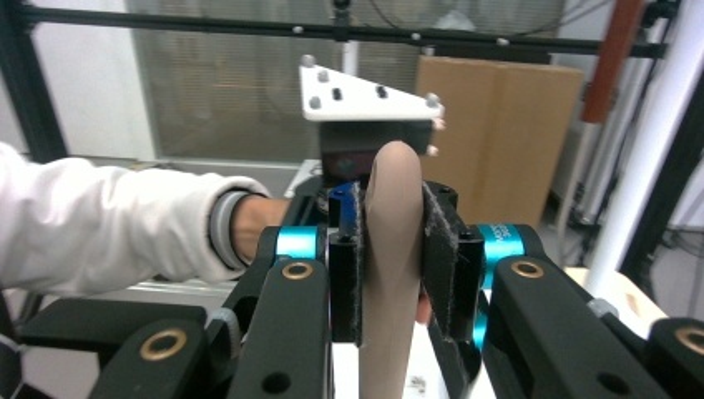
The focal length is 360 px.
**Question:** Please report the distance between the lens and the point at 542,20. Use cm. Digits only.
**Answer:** 229

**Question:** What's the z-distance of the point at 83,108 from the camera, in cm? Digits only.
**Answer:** 248

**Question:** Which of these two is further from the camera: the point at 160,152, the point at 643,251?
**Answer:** point at 160,152

